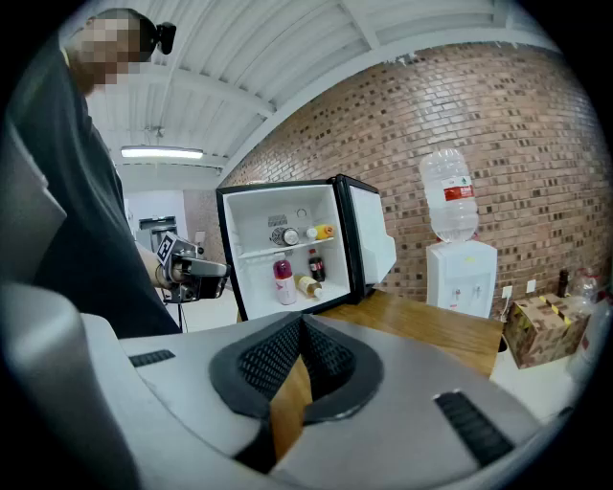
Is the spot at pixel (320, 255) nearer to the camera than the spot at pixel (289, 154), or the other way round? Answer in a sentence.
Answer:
That would be the spot at pixel (320, 255).
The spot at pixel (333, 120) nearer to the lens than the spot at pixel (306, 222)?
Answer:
no
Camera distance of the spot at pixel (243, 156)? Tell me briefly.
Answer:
219.9 cm, roughly.
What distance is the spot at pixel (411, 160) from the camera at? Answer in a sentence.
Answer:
Its depth is about 85.3 cm.
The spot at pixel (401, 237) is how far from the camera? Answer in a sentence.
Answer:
The spot at pixel (401, 237) sits about 100.4 cm away.
